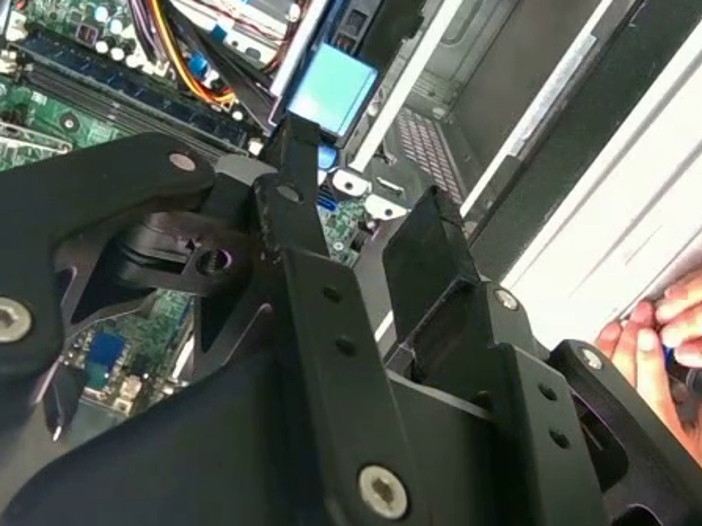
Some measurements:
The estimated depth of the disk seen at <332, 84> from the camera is 0.213 m.
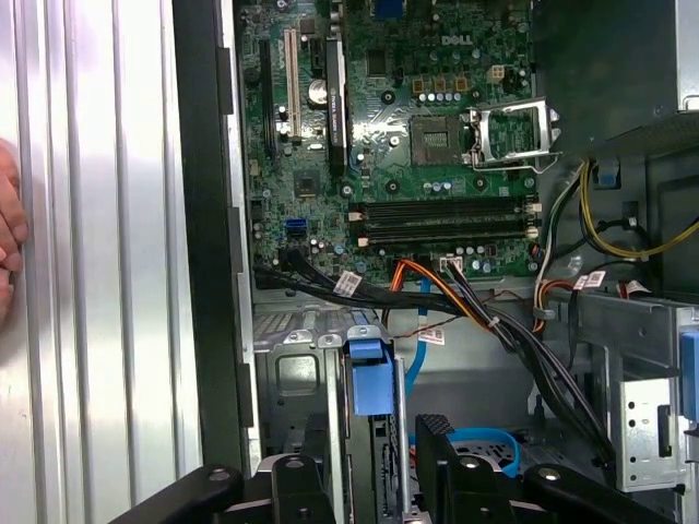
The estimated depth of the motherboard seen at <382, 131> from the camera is 0.367 m.
